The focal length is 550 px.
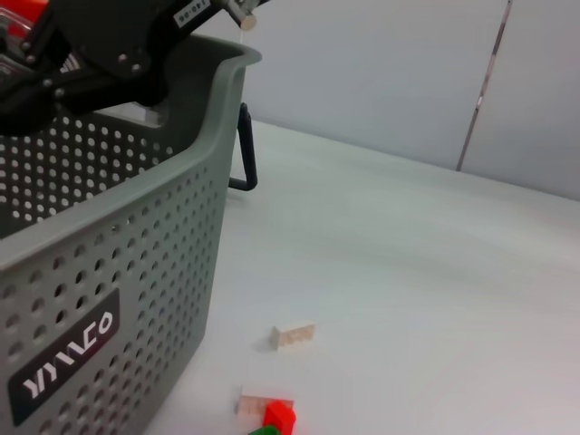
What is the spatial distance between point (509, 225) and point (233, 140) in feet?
1.559

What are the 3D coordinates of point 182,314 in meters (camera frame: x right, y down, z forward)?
(-0.055, 0.051, 0.299)

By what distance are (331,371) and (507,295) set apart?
0.739ft

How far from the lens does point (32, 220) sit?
0.412m

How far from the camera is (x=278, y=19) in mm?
871

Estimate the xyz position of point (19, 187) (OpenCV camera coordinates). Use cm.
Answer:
(-19.2, -2.5, 40.6)

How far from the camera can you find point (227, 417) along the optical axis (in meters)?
0.319

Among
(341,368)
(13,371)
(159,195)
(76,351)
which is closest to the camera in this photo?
(13,371)

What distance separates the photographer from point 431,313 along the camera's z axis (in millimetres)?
461

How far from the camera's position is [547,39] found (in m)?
0.764

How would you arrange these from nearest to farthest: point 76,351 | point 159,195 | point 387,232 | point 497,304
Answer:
point 76,351 < point 159,195 < point 497,304 < point 387,232

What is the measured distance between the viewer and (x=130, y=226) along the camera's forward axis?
0.213 meters

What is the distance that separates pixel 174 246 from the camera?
26.2cm

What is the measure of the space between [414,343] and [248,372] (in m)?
0.135

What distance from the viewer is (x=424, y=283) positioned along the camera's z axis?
1.661ft

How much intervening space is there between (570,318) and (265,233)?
285 millimetres

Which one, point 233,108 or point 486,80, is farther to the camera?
point 486,80

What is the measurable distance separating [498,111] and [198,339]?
64.2 cm

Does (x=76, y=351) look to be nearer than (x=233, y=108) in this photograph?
Yes

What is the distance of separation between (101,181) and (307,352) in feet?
0.612

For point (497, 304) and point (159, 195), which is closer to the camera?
point (159, 195)

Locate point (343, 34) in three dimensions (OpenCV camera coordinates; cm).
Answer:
(9.1, -28.5, 84.8)

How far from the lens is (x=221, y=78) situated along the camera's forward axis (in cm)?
25.5
